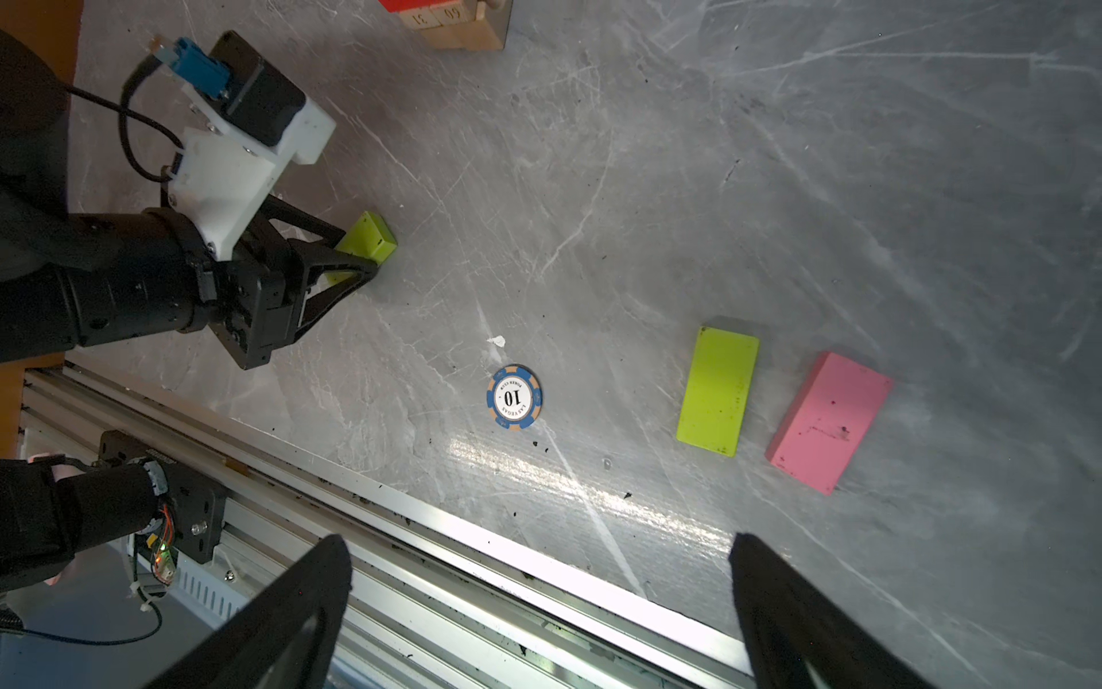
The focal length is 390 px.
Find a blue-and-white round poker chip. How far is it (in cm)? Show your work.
Position in the image: (514, 397)
Edge pixels: (501, 368), (530, 426)
Span in pixels = √((530 - 501)² + (426 - 368)²) = 65 px
Actual span ≈ 4.1 cm
Depth = focal length × actual span / span in pixels = 390 × 4.1 / 65 = 24.6 cm
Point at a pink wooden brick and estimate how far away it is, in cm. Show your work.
Position in the image: (828, 421)
Edge pixels: (795, 478), (860, 364)
Span in pixels = √((860 - 795)² + (478 - 364)²) = 131 px
Actual span ≈ 6.0 cm
Depth = focal length × actual span / span in pixels = 390 × 6.0 / 131 = 17.9 cm
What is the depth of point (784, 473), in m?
0.207
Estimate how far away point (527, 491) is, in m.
0.257
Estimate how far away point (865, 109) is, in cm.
19.7
